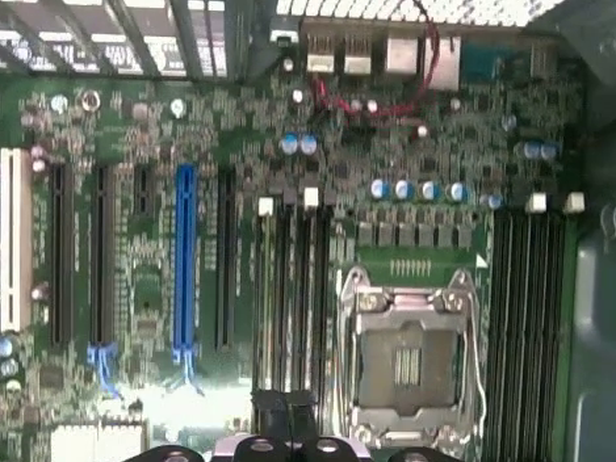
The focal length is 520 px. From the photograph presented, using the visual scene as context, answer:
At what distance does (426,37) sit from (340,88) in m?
0.047

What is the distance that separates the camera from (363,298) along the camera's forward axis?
26.5 cm

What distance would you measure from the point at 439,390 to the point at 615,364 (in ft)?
0.275

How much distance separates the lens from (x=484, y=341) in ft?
0.917

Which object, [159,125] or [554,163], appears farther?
[554,163]

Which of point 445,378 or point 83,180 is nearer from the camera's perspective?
point 83,180

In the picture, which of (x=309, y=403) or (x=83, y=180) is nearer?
(x=309, y=403)

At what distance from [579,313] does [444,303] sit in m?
0.076

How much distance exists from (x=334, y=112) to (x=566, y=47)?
0.114 m

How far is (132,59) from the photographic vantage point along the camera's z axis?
0.224m

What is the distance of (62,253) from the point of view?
24.3 cm

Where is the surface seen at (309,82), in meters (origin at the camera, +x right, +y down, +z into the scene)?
(0.000, -0.074, 0.262)

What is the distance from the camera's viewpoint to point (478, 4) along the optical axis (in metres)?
0.217

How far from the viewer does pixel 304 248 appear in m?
0.262

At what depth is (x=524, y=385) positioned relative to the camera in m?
0.280

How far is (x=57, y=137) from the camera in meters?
0.247

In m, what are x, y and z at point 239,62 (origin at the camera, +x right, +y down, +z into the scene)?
(-0.030, -0.074, 0.229)

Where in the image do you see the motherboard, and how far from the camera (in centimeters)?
(239, 142), 26.0 centimeters
